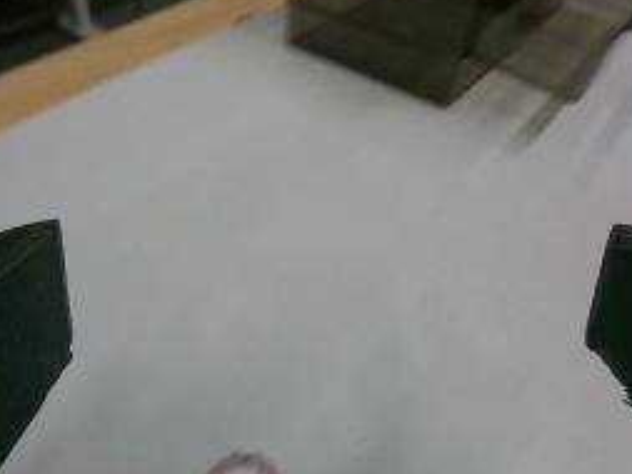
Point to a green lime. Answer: There isn't a green lime in this view.
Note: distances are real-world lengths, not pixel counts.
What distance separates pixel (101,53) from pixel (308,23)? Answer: It's about 17 cm.
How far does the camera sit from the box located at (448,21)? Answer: Depth: 32 cm.
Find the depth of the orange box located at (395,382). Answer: I can't spot any orange box.
